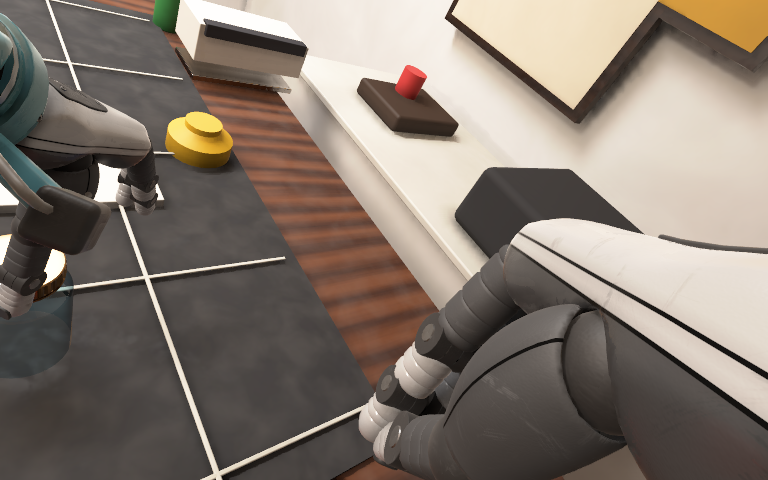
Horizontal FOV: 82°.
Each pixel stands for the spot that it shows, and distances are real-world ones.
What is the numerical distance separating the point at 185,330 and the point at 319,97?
830mm

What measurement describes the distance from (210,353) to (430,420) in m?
0.423

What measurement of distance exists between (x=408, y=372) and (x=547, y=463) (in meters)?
0.072

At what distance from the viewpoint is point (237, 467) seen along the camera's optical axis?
41.2cm

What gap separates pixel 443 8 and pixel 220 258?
4.445ft

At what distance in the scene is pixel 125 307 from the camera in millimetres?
482

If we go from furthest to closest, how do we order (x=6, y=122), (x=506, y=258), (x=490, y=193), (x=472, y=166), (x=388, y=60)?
(x=388, y=60) > (x=472, y=166) > (x=490, y=193) > (x=6, y=122) > (x=506, y=258)

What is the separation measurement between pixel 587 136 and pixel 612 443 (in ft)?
4.323

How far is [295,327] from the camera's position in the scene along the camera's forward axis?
56.4cm

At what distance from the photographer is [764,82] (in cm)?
95.5

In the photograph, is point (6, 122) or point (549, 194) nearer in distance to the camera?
point (6, 122)

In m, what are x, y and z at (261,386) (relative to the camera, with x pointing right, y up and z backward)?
(-0.135, -0.162, -0.486)

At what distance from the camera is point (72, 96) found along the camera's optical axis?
21.5 centimetres

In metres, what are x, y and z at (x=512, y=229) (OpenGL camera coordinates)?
(0.253, 0.021, -0.867)

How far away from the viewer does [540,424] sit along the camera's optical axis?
0.265 ft

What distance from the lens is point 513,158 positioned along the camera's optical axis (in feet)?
4.641

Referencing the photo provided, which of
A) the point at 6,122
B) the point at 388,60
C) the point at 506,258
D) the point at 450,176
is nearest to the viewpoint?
the point at 506,258

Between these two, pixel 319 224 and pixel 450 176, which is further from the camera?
pixel 450 176

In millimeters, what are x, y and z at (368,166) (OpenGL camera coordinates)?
(-38, 179, -1074)

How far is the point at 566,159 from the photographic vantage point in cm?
128.9

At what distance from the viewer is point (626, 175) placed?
46.24 inches

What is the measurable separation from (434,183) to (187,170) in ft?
1.896

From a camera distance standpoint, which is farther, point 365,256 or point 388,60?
point 388,60
